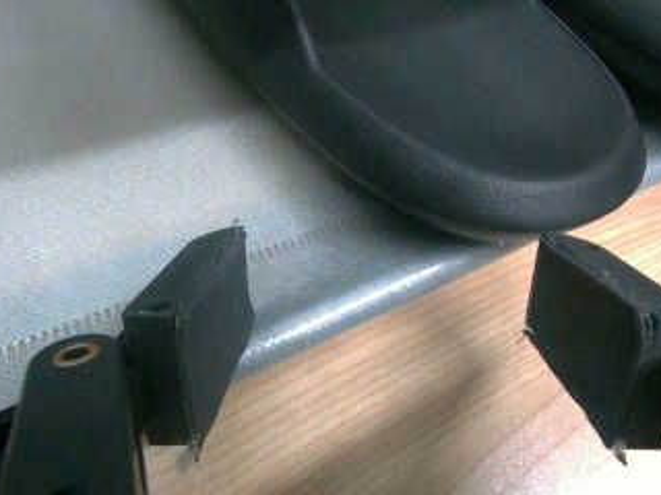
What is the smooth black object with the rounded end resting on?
It is resting on the shiny grey textured material.
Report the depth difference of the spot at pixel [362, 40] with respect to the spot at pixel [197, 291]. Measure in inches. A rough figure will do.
2 in.
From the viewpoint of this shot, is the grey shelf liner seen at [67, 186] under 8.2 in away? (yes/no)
Yes.
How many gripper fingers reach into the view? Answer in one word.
Two
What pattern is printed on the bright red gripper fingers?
The gripper fingers are black, not red.
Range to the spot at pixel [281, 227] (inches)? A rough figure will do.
5 in.
